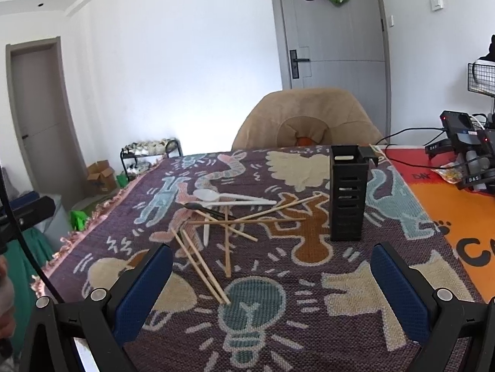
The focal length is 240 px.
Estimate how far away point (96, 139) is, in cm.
220.5
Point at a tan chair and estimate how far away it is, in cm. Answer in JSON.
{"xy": [308, 118], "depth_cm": 86.1}
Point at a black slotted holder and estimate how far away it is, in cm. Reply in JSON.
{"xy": [347, 199], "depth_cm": 29.6}
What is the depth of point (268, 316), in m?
0.23
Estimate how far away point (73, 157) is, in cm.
203.2
